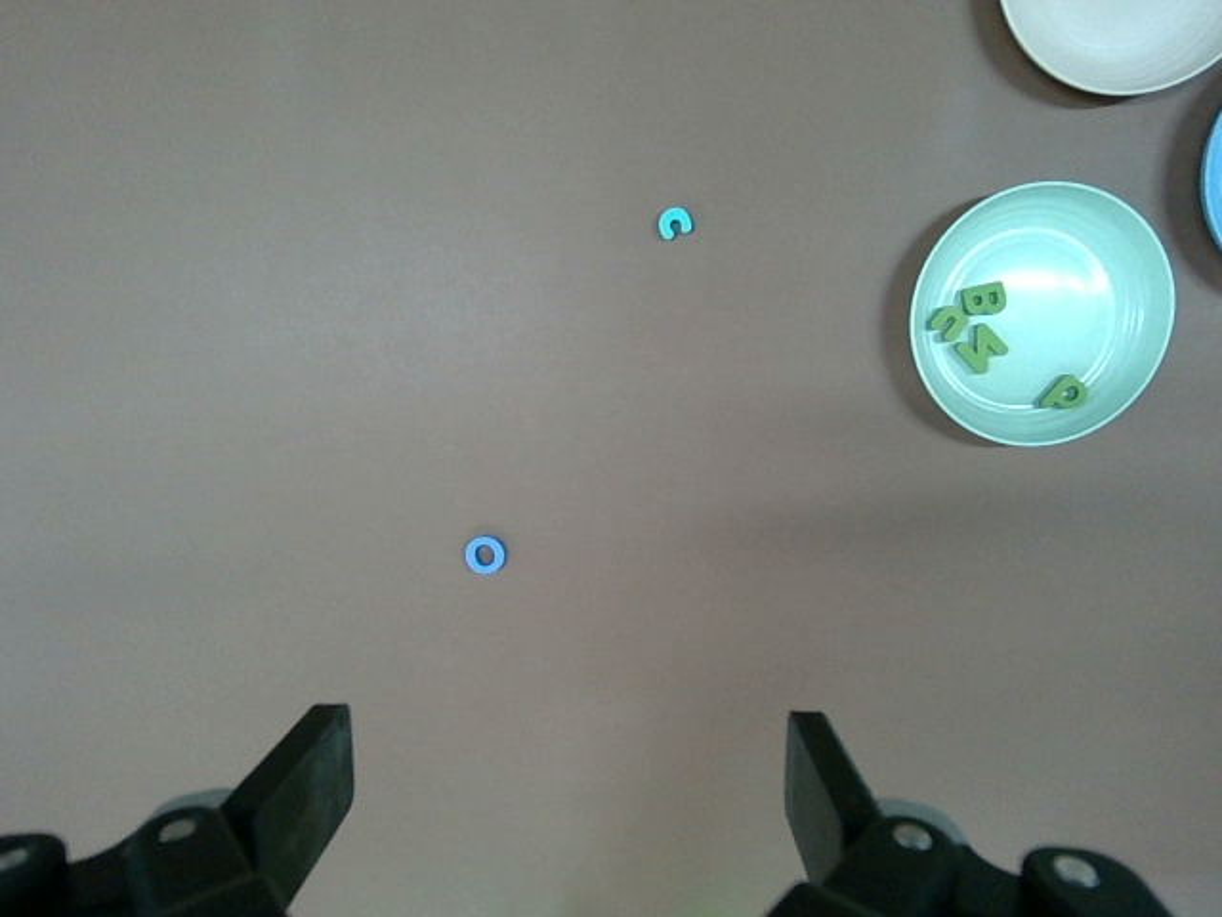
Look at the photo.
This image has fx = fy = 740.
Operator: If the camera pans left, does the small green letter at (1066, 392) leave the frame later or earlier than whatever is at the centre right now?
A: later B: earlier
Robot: B
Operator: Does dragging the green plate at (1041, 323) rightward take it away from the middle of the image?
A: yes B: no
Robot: A
